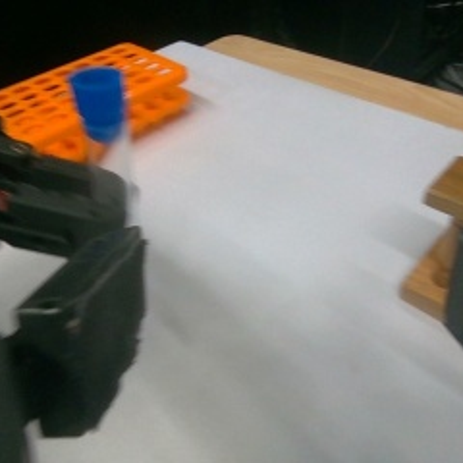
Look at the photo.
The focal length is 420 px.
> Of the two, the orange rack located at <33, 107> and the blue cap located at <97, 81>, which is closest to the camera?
The blue cap is closer to the camera.
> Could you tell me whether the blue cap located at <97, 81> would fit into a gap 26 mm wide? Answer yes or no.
Yes
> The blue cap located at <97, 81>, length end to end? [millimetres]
It comes to about 21 mm.
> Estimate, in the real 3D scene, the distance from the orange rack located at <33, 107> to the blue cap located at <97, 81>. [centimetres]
It comes to 31 cm.
